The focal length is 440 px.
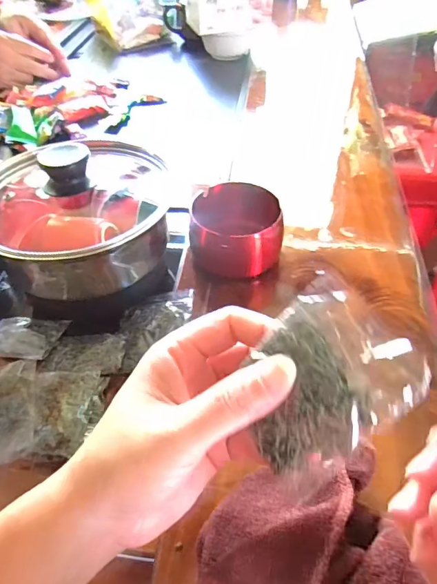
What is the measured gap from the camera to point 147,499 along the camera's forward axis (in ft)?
0.586

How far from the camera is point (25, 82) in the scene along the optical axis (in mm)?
688

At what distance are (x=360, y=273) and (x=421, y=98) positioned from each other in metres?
0.927

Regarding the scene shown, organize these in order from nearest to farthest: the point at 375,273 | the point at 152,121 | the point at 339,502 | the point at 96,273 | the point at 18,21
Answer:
the point at 339,502 → the point at 96,273 → the point at 375,273 → the point at 152,121 → the point at 18,21

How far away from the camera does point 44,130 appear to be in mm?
611

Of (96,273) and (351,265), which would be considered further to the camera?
(351,265)

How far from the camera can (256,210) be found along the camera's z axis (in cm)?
40.0

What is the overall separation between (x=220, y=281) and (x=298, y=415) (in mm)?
235

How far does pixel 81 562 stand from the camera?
187 mm

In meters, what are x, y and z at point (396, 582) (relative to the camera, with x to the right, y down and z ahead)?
(0.085, 0.138, 0.208)

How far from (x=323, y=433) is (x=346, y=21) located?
210.2 cm

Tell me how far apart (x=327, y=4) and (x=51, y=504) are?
7.041 feet

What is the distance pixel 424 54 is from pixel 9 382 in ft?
3.777

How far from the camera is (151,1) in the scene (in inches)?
35.11

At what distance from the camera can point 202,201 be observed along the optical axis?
0.402 m

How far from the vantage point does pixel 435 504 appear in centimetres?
15.4

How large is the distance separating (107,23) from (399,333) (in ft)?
2.787

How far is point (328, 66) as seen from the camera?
4.548ft

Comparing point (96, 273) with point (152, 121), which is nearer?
point (96, 273)

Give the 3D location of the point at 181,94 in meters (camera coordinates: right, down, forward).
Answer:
(-0.062, -0.330, 0.732)

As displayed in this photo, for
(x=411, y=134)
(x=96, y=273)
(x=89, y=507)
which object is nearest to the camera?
(x=89, y=507)

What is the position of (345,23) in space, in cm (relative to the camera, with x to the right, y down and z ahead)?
(53.3, -112.6, 183.5)
